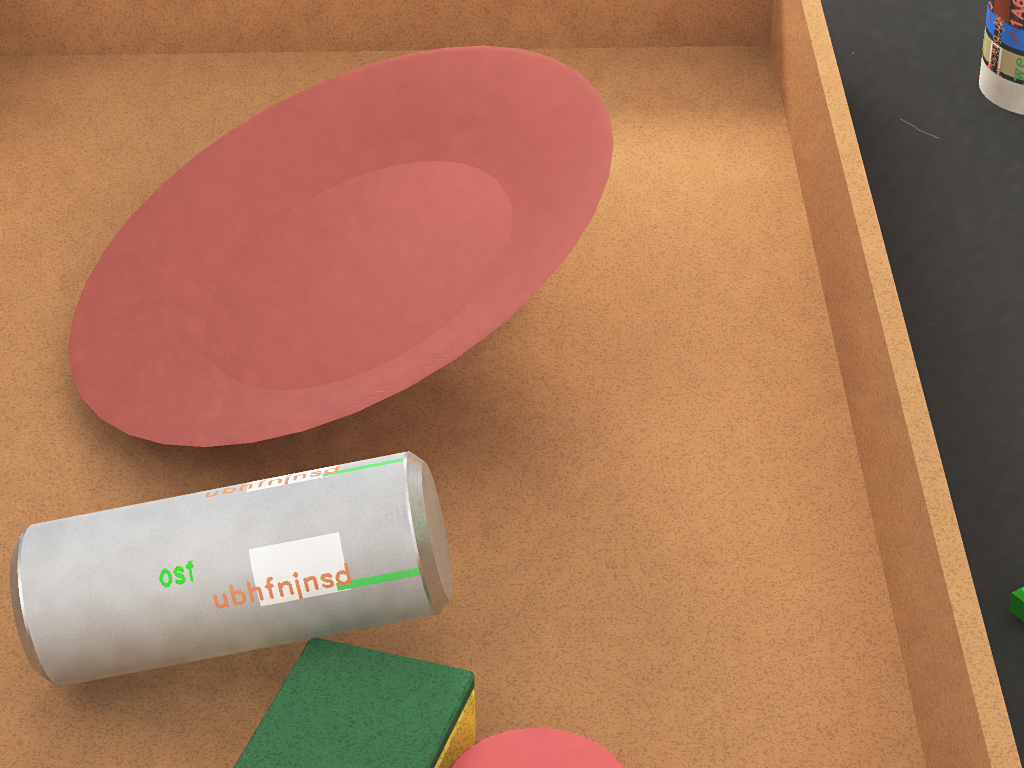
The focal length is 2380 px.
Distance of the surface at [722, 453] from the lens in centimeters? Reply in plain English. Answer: About 88.7 cm from the camera.
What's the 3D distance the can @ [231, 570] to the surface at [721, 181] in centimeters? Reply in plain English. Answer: Looks like 38.6 cm.
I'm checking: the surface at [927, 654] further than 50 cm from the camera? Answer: yes
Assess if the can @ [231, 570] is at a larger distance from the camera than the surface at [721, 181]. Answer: no
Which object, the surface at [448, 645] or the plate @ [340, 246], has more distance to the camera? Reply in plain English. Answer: The plate @ [340, 246] is further.
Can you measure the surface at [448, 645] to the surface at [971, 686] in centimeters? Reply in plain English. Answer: It comes to 19.6 cm.
